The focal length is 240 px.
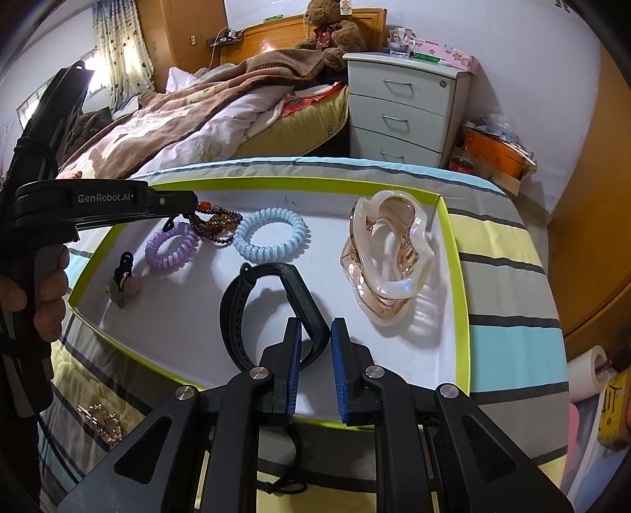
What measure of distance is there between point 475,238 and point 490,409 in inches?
5.29

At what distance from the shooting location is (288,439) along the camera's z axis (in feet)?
0.33

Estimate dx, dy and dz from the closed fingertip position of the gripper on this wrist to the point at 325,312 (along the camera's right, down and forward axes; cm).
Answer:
(0.6, -0.8, 1.3)

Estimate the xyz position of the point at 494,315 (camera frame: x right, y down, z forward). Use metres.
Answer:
(0.123, 0.034, 0.129)

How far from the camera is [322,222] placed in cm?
18.7

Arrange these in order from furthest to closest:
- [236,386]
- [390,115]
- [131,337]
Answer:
1. [390,115]
2. [131,337]
3. [236,386]

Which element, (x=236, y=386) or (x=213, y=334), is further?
(x=213, y=334)

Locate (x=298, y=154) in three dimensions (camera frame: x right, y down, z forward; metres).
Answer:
(-0.053, -0.380, 0.778)

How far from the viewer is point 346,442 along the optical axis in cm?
9.8

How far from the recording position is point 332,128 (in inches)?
31.97

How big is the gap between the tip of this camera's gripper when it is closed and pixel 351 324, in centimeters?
2.2

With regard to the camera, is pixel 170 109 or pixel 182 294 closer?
pixel 182 294

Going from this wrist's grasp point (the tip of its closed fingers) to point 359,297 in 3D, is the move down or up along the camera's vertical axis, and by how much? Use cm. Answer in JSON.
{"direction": "up", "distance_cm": 1.9}

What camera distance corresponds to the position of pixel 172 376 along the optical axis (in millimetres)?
99

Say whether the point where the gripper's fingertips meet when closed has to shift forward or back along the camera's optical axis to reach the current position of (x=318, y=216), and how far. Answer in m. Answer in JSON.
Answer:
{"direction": "forward", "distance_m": 0.062}

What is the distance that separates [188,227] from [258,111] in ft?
2.04

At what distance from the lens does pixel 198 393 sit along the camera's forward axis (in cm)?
6.4

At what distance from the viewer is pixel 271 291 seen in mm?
154

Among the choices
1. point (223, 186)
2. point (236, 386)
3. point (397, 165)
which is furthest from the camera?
point (397, 165)

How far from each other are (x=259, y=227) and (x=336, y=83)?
0.90 metres

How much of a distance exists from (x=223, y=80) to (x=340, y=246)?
125.5cm

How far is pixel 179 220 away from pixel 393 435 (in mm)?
234

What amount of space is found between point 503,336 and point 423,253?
8.6 cm

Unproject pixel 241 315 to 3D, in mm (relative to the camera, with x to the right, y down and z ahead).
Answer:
(-42, 29, 133)

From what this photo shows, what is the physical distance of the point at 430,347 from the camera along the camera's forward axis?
4.84 inches

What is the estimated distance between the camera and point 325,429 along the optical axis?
0.10 meters

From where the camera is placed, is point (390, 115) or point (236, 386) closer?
point (236, 386)
